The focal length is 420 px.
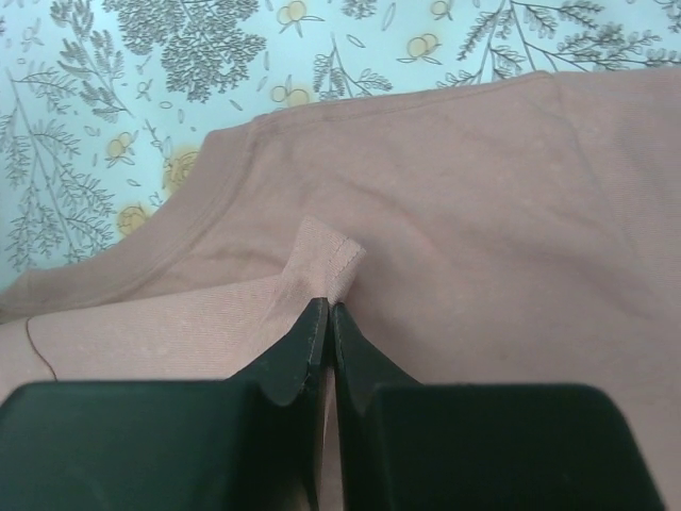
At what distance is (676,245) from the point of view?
0.155m

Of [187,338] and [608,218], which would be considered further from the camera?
[187,338]

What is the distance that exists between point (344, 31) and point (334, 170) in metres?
0.072

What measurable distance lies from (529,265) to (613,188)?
4.4 centimetres

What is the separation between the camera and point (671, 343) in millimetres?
151

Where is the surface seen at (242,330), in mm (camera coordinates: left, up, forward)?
(39, -31, 181)

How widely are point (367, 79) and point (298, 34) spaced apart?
45mm

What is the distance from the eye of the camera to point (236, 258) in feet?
0.637

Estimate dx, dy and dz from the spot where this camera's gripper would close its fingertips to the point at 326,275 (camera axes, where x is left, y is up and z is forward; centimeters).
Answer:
(0.1, 1.2, 1.2)

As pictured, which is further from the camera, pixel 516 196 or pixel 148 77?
pixel 148 77

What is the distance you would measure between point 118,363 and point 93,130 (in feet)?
0.428

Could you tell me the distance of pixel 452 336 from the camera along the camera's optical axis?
0.554 feet

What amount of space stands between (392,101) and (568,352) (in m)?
0.127

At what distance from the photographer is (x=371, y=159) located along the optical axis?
18.1 centimetres

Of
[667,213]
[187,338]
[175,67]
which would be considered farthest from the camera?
[175,67]

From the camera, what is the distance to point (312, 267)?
167 millimetres

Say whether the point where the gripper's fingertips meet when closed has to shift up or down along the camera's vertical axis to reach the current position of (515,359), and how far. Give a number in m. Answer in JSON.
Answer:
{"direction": "down", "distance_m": 0.021}

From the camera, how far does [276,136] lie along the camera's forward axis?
0.620 ft

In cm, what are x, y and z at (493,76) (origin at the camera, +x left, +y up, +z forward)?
(-7.0, 7.9, 18.0)

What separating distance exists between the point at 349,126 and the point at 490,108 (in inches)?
2.35

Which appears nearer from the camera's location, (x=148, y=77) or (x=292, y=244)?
(x=292, y=244)

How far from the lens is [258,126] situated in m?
0.189

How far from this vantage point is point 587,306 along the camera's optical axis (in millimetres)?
160

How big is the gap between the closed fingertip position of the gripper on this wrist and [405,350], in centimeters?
4.4

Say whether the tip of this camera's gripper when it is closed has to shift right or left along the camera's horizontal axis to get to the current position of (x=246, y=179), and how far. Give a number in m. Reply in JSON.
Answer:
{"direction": "left", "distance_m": 0.039}

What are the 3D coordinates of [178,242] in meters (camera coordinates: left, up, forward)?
(0.074, 0.008, 0.202)

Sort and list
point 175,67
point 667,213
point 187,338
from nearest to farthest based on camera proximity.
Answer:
1. point 667,213
2. point 187,338
3. point 175,67
